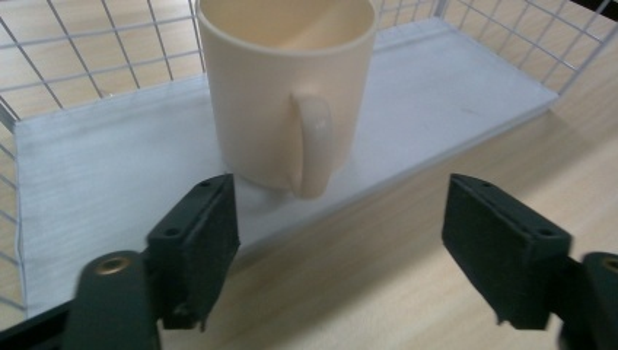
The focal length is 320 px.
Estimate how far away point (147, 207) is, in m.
0.174
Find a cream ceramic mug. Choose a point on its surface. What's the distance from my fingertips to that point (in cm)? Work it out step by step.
Where the fingertips would meet: at (337, 193), depth ≈ 11.2 cm
Cream ceramic mug: at (286, 91), depth ≈ 13.6 cm
Forward = object depth - fingertip depth = 13.6 - 11.2 = 2.4 cm
Right of the fingertips ≈ -2.0 cm
Down from the fingertips ≈ -4.3 cm
Straight-line distance = sqrt(forward^2 + right^2 + down^2) = sqrt(2.4^2 + (-2.0)^2 + (-4.3)^2) = 5.3 cm
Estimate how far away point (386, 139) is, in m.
0.225
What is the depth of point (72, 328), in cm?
4.9
